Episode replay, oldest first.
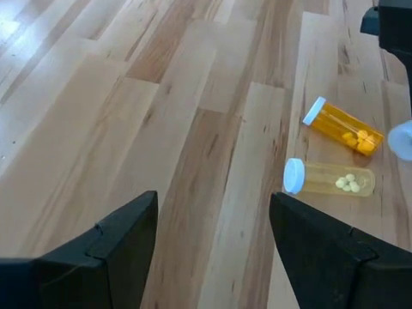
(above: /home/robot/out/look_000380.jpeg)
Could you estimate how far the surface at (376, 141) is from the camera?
Roughly 23.8 cm
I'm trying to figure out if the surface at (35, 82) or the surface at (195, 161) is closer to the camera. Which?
The surface at (195, 161)
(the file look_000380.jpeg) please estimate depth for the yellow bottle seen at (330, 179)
Roughly 23.1 cm
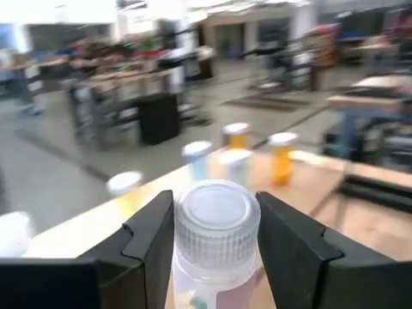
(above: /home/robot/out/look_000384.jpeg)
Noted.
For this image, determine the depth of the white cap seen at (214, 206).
Roughly 9.8 cm
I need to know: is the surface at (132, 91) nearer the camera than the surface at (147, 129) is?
No
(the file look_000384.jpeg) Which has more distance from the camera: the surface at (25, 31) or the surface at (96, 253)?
The surface at (25, 31)
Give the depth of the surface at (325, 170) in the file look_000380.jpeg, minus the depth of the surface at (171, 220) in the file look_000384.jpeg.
14.8 cm
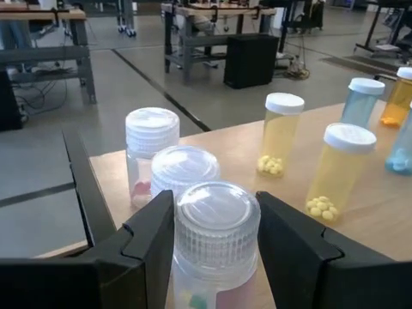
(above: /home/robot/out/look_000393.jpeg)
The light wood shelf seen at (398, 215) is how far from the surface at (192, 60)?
Roughly 352.4 cm
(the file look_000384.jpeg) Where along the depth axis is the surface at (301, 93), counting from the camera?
Roughly 526.5 cm
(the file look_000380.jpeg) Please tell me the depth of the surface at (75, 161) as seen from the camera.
Roughly 22.8 cm
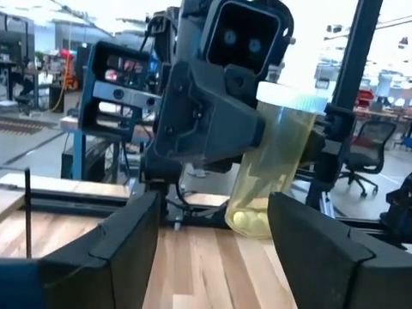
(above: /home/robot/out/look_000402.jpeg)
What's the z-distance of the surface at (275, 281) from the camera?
Roughly 47.2 cm
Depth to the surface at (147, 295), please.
Roughly 40.0 cm
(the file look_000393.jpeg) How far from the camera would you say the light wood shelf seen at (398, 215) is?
Roughly 19.3 cm
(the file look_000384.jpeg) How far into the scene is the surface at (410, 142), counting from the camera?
Roughly 231.1 cm
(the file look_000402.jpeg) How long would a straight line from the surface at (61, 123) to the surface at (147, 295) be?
Roughly 136.3 cm
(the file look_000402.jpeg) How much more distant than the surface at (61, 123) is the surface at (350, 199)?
Roughly 154.4 cm
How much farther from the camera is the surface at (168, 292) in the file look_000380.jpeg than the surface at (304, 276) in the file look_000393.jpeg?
11.4 cm
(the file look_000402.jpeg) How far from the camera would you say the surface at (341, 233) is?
Roughly 7.3 cm
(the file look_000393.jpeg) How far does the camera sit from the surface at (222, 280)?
Roughly 9.7 cm
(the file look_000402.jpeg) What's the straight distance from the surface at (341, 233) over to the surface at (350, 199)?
Roughly 336.8 cm
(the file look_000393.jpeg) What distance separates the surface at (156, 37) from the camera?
Roughly 465.1 cm
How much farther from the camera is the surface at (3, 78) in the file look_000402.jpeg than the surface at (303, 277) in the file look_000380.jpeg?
450.2 cm
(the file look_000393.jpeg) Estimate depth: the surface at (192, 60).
Roughly 348.5 cm
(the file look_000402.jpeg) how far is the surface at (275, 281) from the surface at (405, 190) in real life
Roughly 42.4 cm
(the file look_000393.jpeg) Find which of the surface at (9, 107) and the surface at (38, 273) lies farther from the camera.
The surface at (9, 107)
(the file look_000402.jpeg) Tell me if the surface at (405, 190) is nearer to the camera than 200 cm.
Yes
